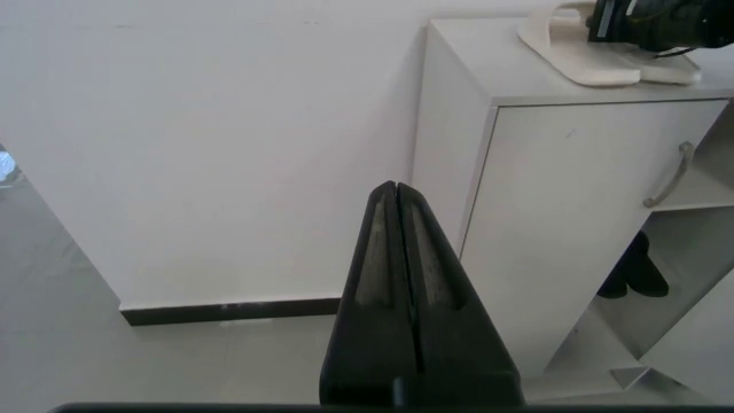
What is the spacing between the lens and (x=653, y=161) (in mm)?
388

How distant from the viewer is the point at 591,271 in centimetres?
50.9

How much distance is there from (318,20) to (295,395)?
72.0 centimetres

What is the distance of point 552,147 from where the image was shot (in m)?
0.364

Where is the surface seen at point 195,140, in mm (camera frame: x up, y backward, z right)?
(111, -594, -269)

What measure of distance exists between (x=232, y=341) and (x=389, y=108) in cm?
65.8

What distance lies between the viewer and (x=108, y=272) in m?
0.781

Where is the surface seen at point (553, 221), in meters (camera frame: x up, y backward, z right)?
(-0.013, -0.435, 0.219)

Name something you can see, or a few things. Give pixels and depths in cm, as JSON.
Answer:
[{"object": "cabinet", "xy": [551, 218], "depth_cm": 43.0}]

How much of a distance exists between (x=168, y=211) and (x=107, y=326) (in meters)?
0.444

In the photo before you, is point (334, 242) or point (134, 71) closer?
point (134, 71)

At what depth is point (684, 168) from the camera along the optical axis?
38.1 cm

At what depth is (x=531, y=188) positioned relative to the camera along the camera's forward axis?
39.6 cm

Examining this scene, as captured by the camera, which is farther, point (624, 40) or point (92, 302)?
point (92, 302)

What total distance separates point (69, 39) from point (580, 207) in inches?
26.36

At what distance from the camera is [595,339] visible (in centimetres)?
77.7

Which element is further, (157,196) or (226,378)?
(226,378)

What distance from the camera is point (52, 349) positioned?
2.839ft
